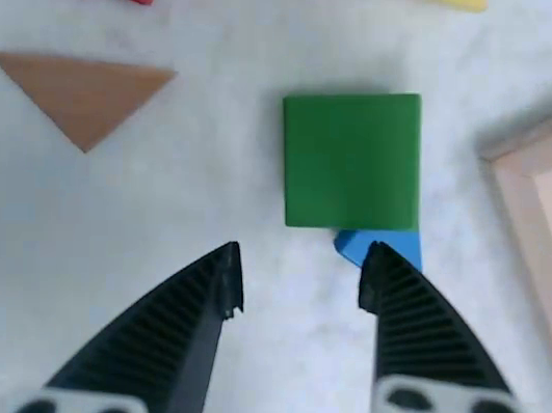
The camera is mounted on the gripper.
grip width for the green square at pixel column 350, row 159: 1.4 inches
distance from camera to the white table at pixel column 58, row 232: 5.7 inches
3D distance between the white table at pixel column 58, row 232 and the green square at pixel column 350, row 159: 3.6 inches
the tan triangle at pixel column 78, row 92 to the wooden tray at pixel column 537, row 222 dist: 5.5 inches
